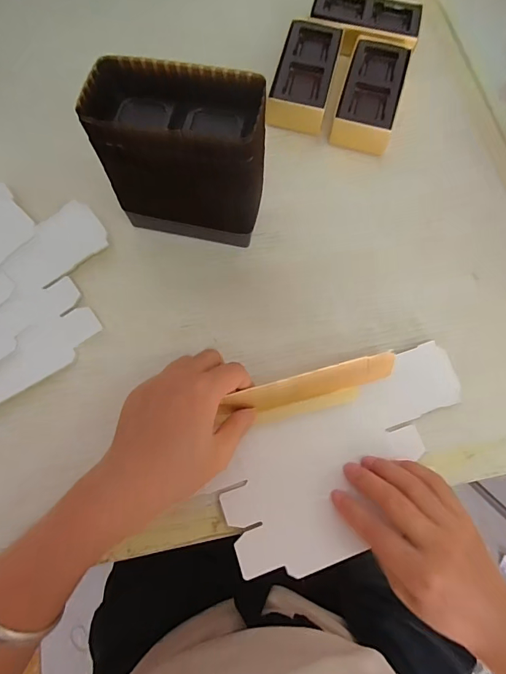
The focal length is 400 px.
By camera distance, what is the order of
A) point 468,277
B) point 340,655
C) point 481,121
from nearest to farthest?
point 340,655
point 468,277
point 481,121

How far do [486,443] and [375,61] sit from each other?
0.370m

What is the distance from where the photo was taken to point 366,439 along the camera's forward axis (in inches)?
12.08

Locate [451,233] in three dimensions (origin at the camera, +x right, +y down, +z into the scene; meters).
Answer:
(0.186, -0.097, 0.375)

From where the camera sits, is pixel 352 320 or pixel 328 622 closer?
pixel 352 320

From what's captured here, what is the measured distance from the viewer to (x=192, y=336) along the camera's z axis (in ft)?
1.093

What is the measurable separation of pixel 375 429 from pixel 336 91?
316mm

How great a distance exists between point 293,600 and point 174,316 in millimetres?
300

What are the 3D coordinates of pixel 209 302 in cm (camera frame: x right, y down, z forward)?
(-3.7, -2.9, 34.4)

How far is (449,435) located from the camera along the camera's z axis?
31.3cm

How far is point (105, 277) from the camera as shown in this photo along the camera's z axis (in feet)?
1.133

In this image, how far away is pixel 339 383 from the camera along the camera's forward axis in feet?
0.995

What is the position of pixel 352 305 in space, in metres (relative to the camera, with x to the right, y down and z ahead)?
(0.086, -0.027, 0.345)

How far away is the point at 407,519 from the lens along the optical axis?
9.88 inches

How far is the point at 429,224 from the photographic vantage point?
1.251ft

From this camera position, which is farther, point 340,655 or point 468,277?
point 468,277

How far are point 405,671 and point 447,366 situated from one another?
0.999 ft

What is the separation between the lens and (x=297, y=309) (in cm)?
34.2

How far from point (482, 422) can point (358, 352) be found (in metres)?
0.110

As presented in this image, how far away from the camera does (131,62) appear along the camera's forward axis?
0.270m

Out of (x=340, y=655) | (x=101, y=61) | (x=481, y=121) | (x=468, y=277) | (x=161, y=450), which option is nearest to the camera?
(x=161, y=450)

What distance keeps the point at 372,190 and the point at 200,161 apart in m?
0.199

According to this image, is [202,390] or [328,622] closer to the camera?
[202,390]
